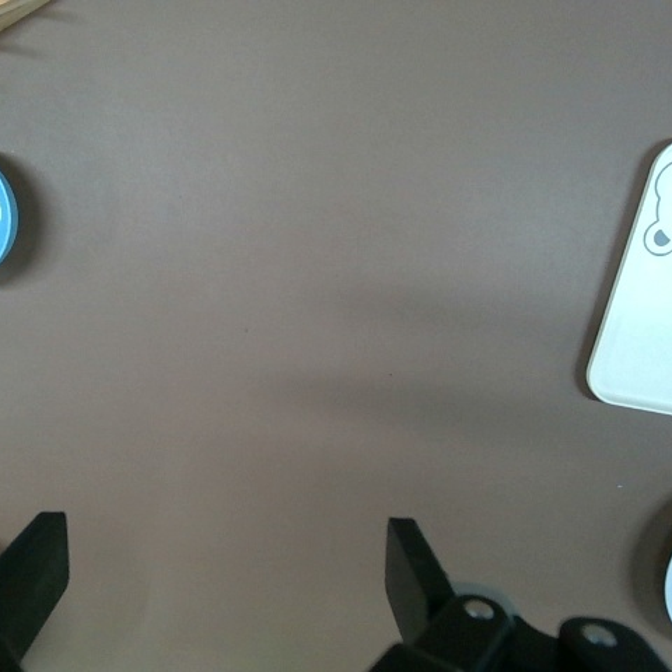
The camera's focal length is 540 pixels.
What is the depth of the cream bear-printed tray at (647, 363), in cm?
55.0
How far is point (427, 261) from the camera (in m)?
0.540
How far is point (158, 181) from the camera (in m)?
0.529
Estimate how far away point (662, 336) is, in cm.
54.8
